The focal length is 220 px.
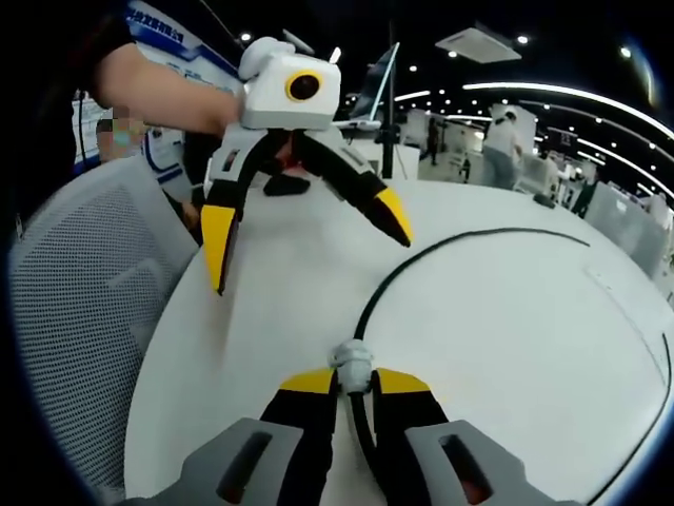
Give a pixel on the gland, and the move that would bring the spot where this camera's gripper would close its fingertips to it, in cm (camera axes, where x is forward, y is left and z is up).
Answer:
(353, 364), offset (-1.6, 0.0, 0.7)

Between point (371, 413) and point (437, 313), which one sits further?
point (437, 313)

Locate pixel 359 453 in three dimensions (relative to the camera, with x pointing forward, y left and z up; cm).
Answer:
(8.0, -0.7, -9.5)

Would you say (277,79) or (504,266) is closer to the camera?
(277,79)

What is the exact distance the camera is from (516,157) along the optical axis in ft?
7.750

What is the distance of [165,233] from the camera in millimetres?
206

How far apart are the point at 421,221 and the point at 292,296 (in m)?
0.229

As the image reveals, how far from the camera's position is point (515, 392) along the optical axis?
0.314 feet

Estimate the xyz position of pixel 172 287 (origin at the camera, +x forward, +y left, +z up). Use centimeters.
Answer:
(19.3, 19.4, -2.9)

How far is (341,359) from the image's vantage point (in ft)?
0.379

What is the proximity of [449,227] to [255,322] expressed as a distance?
286 mm

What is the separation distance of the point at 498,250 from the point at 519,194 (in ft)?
2.030

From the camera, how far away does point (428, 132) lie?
466.9cm

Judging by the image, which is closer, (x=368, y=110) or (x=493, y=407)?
(x=493, y=407)

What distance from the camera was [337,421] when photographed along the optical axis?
9.6 centimetres

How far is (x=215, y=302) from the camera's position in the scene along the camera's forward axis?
17.0cm

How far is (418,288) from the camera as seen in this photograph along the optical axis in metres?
0.190

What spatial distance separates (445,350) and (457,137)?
5889 millimetres
